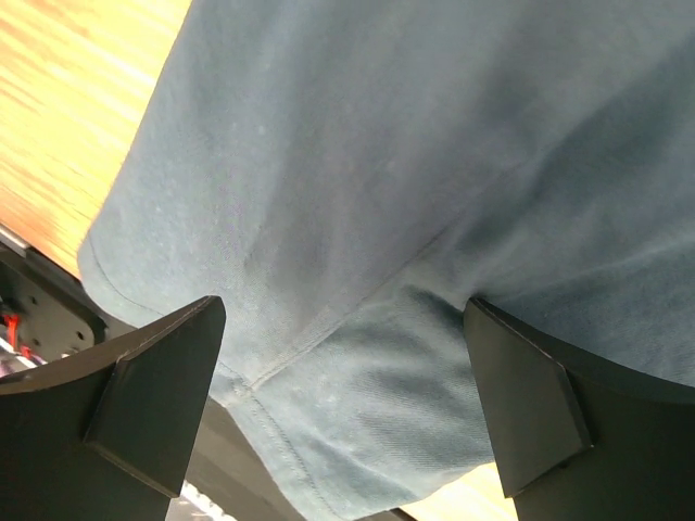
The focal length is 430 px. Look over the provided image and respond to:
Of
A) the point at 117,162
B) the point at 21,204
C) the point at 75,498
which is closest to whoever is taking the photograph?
the point at 75,498

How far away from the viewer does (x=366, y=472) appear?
188 mm

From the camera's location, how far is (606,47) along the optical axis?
0.10 metres

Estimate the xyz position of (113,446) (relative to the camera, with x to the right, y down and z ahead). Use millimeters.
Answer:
(-46, 37, 83)

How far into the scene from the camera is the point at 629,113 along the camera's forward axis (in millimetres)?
108

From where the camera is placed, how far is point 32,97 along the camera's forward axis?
19.7cm

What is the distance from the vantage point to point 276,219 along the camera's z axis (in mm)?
164

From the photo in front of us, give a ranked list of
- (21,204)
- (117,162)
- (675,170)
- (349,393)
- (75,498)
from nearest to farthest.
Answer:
(75,498), (675,170), (349,393), (117,162), (21,204)

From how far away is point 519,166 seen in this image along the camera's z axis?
120mm

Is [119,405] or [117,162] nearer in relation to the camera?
[119,405]

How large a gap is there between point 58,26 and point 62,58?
0.01m

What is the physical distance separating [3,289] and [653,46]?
1.136 ft

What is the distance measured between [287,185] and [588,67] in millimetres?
99

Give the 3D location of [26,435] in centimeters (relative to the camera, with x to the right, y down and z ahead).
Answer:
(-4.7, 2.5, 6.1)

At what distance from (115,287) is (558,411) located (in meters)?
0.21

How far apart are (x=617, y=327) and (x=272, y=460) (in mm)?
166

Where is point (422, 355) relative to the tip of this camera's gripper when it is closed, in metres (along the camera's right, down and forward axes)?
(0.030, 0.017, 0.007)

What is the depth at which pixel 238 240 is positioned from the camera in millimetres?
175

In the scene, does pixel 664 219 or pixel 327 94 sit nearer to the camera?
pixel 664 219

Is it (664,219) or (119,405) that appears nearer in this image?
(119,405)

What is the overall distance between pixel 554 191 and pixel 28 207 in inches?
10.41

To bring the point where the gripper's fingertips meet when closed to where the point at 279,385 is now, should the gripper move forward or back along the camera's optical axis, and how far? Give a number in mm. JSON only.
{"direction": "forward", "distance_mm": 41}

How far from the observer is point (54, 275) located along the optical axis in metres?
0.26

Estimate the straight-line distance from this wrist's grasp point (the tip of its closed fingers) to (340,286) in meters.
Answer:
0.01

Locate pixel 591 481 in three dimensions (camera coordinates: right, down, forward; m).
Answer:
(0.042, 0.039, 0.074)

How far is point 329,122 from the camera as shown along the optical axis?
0.14m

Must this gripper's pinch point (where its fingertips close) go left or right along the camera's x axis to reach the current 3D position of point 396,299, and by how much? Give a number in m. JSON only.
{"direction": "right", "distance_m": 0.020}
